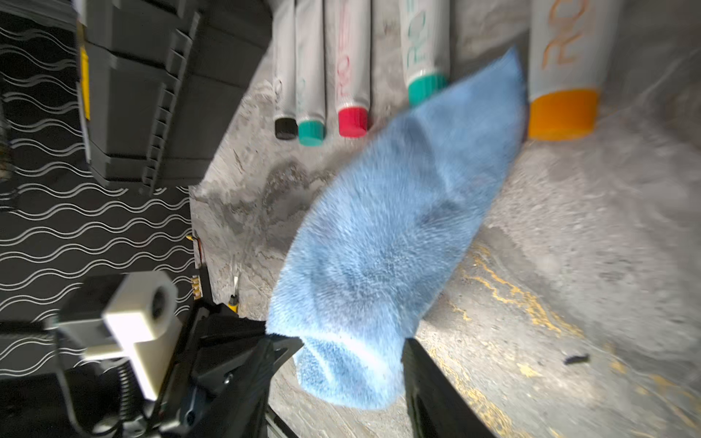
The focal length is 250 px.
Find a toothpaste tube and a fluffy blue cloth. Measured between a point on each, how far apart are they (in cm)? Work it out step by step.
Toothpaste tube: at (354, 29), depth ≈ 22.6 cm
Fluffy blue cloth: at (383, 239), depth ≈ 18.0 cm
Offset in the image plane ≈ 17.8 cm
Depth offset = 22.6 - 18.0 = 4.6 cm
Distance = √(offset in the image plane² + depth offset²) = √(17.8² + 4.6²) = 18.4 cm
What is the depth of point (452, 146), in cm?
17.3
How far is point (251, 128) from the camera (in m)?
0.406
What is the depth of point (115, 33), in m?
0.262
